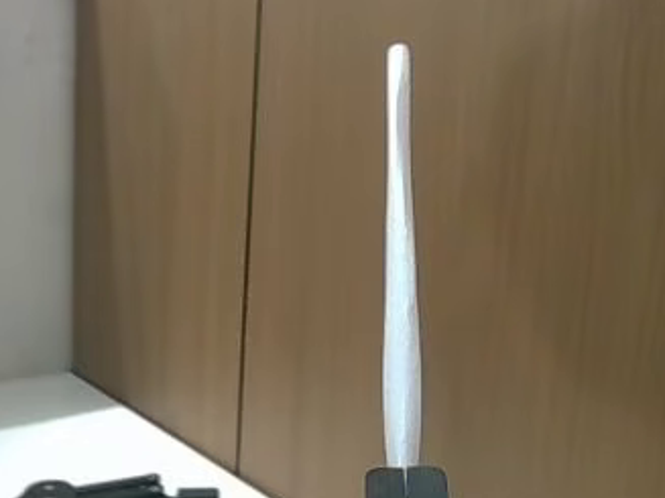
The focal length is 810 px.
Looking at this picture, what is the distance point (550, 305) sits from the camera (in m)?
0.470

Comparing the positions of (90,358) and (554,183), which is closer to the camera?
(554,183)

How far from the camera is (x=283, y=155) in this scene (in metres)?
0.663

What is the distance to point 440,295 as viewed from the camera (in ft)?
1.760

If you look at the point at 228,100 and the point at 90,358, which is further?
the point at 90,358

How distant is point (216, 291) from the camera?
29.58 inches

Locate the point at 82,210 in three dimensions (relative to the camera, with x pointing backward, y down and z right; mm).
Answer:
(-970, -45, -298)

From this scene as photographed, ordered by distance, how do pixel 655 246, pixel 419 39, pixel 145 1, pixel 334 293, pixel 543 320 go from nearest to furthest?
1. pixel 655 246
2. pixel 543 320
3. pixel 419 39
4. pixel 334 293
5. pixel 145 1

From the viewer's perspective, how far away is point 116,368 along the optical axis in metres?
0.925

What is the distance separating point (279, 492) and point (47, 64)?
22.41 inches

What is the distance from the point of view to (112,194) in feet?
2.972

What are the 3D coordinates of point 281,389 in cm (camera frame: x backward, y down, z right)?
(-68.3, 12.1, -4.3)

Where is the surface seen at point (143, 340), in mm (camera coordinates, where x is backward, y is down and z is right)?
(-872, 100, -205)

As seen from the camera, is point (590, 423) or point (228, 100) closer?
point (590, 423)

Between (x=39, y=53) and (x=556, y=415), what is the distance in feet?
2.416

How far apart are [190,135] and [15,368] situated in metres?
0.406

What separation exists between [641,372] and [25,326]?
0.768 meters

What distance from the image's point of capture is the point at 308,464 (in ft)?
2.159

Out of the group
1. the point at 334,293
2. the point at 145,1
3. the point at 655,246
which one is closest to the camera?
the point at 655,246

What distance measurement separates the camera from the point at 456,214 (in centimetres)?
52.2

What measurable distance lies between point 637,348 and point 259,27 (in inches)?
16.22

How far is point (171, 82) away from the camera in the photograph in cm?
79.5

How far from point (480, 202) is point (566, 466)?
170mm
